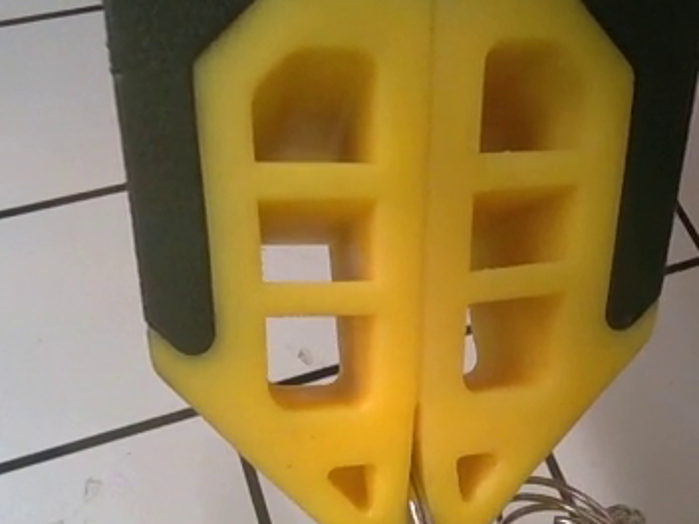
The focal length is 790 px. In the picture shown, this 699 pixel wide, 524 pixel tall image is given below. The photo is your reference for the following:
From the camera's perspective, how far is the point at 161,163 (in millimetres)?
70

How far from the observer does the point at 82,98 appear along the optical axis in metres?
0.343

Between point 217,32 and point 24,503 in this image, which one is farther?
point 24,503

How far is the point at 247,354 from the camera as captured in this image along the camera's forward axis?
0.075 meters

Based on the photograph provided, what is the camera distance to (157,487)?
261mm

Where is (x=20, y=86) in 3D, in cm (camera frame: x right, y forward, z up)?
(-13.5, 34.5, 7.2)

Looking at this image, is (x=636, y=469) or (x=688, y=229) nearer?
(x=636, y=469)

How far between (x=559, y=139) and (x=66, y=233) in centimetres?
26.3

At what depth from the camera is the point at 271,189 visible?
0.235 ft

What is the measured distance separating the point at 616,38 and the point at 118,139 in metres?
0.286

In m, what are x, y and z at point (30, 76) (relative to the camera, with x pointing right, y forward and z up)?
(-0.133, 0.348, 0.077)

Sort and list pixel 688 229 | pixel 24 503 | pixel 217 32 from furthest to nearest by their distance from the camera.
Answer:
pixel 688 229
pixel 24 503
pixel 217 32

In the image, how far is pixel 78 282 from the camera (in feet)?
0.980

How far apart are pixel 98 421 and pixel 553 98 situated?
232mm

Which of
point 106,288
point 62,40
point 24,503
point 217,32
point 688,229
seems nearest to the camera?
point 217,32

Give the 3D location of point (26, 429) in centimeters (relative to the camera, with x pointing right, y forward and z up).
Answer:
(-10.7, 26.9, -5.7)

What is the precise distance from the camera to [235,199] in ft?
0.234

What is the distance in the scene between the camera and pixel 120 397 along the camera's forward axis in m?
0.276

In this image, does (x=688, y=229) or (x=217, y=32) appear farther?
(x=688, y=229)

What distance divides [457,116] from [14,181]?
0.936 ft

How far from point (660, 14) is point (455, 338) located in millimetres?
36

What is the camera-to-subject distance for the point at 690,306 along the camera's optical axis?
302 mm

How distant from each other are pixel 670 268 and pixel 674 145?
255 millimetres
